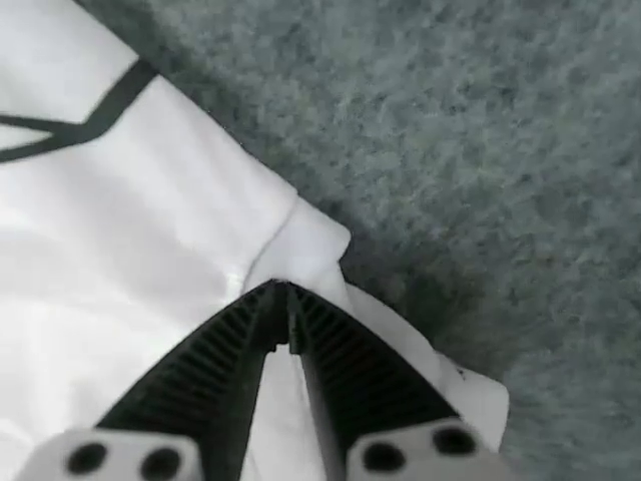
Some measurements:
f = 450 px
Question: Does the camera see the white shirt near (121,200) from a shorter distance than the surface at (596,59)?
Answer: No

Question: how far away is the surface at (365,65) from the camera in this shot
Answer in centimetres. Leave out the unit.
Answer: 9.2

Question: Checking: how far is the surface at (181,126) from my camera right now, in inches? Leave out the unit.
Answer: 3.9

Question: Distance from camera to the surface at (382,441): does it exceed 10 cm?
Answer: No

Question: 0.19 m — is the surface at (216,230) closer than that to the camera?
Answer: Yes

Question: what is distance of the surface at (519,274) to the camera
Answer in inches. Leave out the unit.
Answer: 4.4

